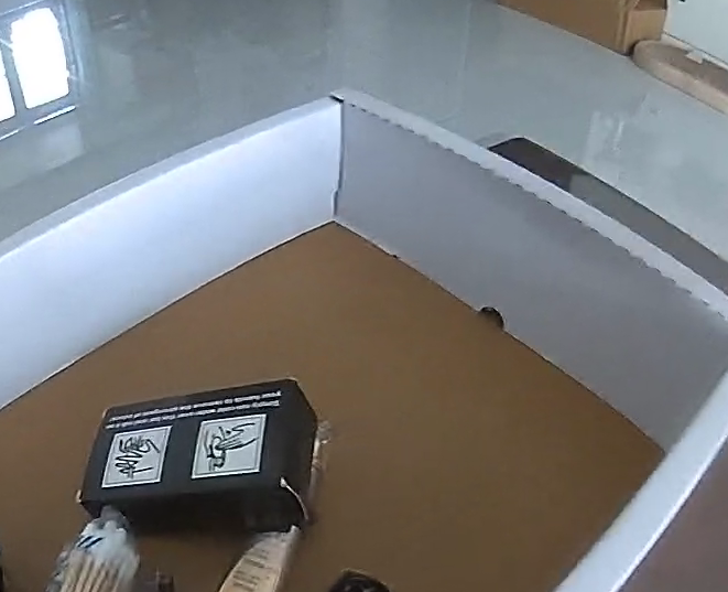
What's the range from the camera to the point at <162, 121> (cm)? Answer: 190.3cm
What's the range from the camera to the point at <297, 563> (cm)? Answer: 29.6cm
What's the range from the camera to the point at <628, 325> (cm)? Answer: 35.7cm
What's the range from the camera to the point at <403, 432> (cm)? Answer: 36.2cm
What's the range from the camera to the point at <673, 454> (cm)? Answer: 24.0cm
